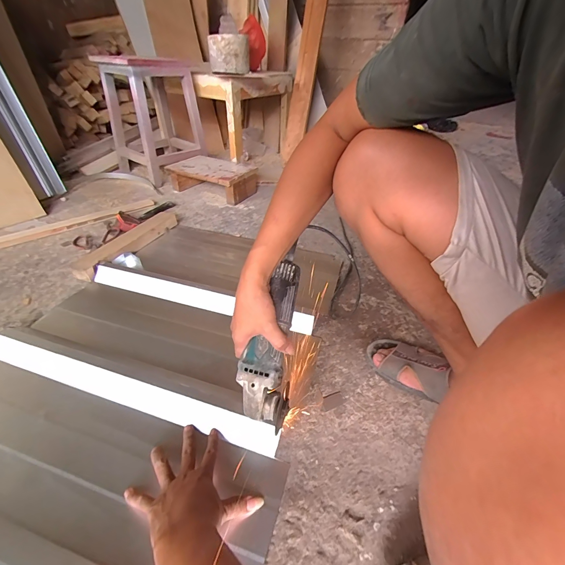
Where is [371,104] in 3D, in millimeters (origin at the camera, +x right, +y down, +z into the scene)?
(97, -194, 321)

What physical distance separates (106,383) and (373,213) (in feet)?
1.70

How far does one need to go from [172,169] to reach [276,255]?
0.99m

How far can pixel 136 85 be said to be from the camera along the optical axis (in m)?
1.18

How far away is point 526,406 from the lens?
0.245 feet

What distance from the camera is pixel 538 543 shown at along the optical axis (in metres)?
0.06

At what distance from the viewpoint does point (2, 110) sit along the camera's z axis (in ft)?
3.76

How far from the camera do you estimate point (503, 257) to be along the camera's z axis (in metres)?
0.32

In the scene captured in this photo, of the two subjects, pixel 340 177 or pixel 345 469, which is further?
pixel 345 469

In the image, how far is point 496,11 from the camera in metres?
0.20

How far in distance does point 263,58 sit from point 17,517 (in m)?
1.84

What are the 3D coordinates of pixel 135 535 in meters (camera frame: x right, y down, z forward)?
(-0.184, 0.317, 0.369)

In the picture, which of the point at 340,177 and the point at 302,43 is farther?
the point at 302,43

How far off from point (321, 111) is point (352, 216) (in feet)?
4.86

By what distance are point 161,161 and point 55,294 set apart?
2.769 ft

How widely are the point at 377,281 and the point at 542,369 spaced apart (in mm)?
783

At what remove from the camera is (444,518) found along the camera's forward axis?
0.288ft

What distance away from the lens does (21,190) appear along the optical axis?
3.529 feet

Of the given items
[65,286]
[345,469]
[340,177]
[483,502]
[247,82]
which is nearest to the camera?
[483,502]

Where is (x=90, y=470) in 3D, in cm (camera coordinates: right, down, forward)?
(-27.3, 26.7, 41.9)

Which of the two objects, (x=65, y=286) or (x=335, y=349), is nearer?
(x=335, y=349)

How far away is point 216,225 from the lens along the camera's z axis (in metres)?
1.07

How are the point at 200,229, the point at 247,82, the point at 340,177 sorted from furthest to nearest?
the point at 247,82, the point at 200,229, the point at 340,177
